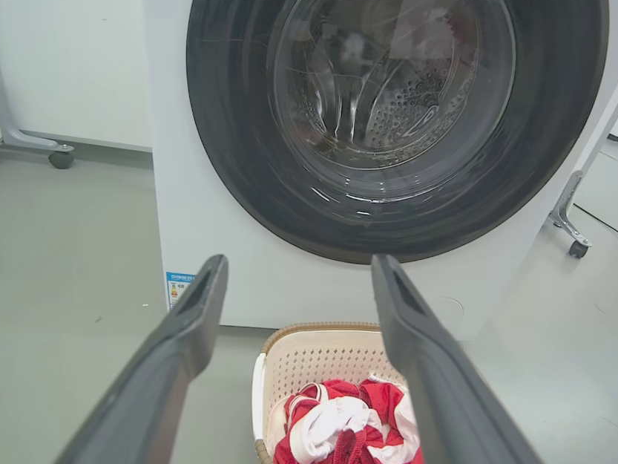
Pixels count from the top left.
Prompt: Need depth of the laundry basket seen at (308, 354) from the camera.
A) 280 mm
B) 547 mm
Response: B

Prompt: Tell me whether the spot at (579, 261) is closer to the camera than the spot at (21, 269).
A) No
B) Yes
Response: A

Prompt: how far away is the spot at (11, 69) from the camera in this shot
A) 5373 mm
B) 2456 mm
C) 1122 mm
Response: C

